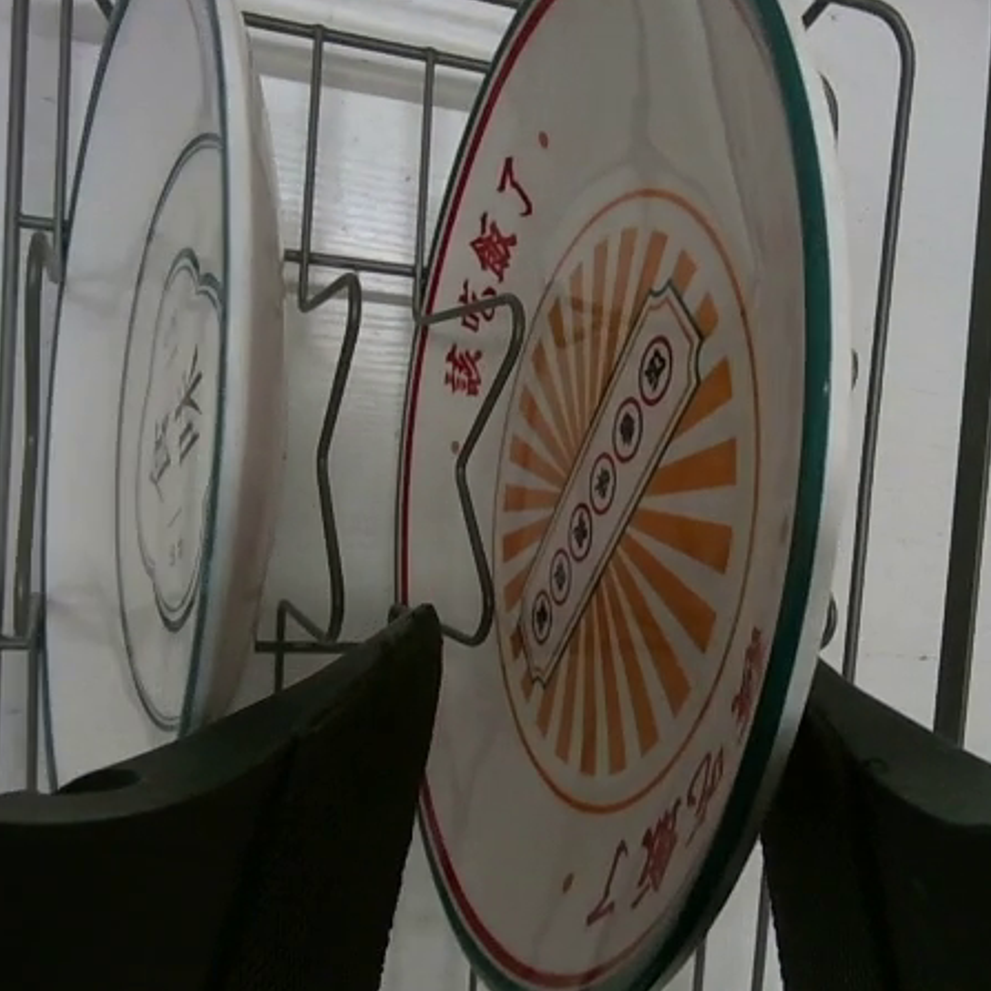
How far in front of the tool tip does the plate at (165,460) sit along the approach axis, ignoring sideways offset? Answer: Estimated 4.5 centimetres.
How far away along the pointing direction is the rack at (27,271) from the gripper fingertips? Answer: 12.5 centimetres.
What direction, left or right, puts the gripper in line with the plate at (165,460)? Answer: Left, I think.
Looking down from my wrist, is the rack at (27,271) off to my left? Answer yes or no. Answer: yes
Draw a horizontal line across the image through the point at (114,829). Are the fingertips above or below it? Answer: In the image, the fingertips are above the point at (114,829).
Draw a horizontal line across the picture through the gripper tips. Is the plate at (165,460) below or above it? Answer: In the picture, the plate at (165,460) is above the gripper tips.
